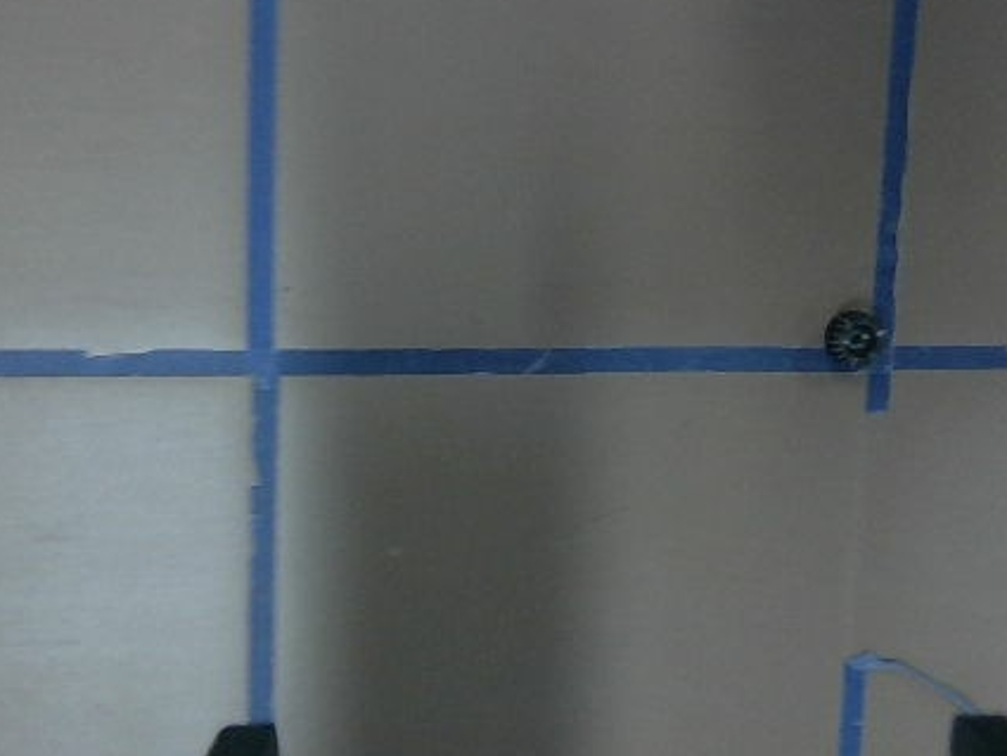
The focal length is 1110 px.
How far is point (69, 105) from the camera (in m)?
0.391
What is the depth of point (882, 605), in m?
0.465
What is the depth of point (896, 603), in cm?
46.6
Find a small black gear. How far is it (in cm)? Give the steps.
Position in the image: (856, 332)
Endpoints: (832, 359), (876, 315)
Size in pixels = sqrt((876 - 832)^2 + (359 - 315)^2) = 62 px
Real size: about 2.4 cm
Depth = focal length * real size / size in pixels = 1110 * 2.4 / 62 = 43.0 cm
